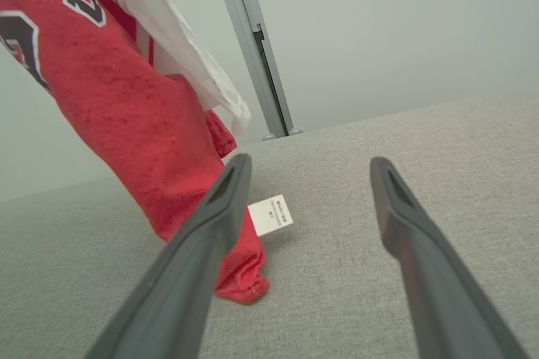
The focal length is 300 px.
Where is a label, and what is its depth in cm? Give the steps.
Pixel: (270, 214)
Edges: (264, 200), (276, 230)
Size in pixels = √((276 − 264)² + (230 − 200)²) = 32 px
Real size ≈ 2.8 cm
Depth = focal length × real size ÷ size in pixels = 300 × 2.8 ÷ 32 = 26.2 cm
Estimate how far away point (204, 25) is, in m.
0.649
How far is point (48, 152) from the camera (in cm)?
80.4
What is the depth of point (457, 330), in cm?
5.6
